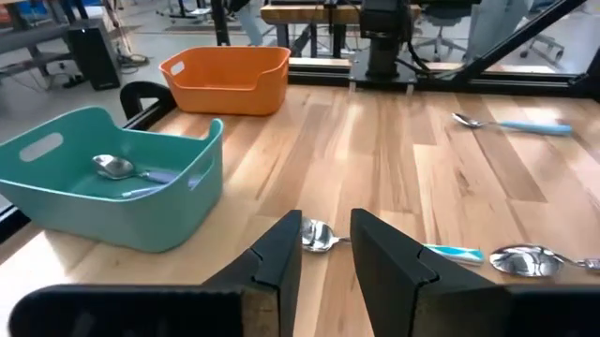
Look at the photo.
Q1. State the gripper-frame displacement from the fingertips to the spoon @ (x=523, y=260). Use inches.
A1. right by 7.0 inches, down by 4.1 inches, forward by 4.7 inches

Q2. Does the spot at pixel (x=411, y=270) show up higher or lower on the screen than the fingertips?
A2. lower

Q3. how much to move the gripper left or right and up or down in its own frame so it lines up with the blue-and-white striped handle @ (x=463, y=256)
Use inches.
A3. right by 5.1 inches, down by 4.0 inches

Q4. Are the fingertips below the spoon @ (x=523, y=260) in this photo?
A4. no

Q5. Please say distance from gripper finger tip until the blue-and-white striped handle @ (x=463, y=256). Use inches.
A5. 8.1 inches

